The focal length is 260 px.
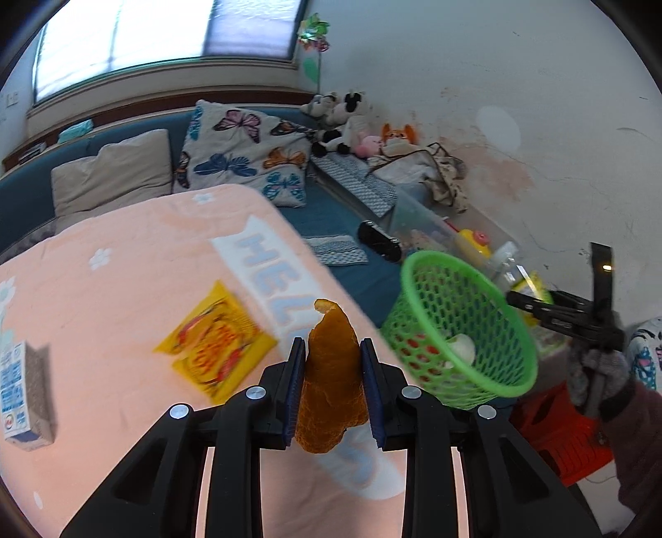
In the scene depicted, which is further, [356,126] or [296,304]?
[356,126]

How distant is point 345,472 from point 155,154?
114.2 cm

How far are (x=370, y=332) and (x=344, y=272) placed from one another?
1.712 ft

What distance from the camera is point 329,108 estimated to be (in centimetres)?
107.7

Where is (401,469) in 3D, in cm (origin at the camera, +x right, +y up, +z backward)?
(6.5, -17.3, -18.0)

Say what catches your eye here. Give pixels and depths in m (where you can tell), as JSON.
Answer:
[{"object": "small carton", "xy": [25, 397]}, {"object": "pink blanket", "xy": [104, 323]}, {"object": "yellow snack wrapper", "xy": [215, 344], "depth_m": 0.199}]

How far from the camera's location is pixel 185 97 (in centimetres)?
88.9

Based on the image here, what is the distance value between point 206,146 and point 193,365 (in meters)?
0.973

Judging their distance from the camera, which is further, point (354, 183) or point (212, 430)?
point (354, 183)

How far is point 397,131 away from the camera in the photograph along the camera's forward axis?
0.963 metres

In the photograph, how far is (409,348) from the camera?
297mm

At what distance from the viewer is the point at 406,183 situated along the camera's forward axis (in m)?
0.894

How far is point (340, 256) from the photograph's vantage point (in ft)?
2.774

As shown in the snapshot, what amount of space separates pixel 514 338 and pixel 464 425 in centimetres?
40.8

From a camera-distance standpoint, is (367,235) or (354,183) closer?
(367,235)

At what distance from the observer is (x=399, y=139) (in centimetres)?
93.2

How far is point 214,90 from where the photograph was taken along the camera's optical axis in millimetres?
976

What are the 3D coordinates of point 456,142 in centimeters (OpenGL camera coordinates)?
(50.0, 55.1, -80.9)
